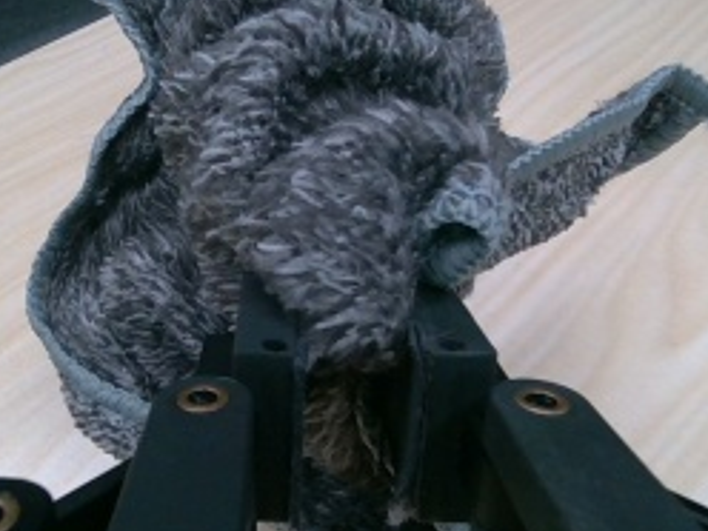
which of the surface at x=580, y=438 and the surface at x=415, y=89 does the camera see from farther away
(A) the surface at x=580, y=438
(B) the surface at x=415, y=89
(B) the surface at x=415, y=89
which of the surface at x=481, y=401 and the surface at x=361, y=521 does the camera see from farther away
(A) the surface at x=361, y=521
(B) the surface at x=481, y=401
(A) the surface at x=361, y=521
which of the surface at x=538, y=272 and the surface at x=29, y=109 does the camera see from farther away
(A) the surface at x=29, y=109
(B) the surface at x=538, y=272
(A) the surface at x=29, y=109
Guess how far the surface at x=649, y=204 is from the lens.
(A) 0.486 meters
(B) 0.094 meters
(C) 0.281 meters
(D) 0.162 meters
(C) 0.281 meters
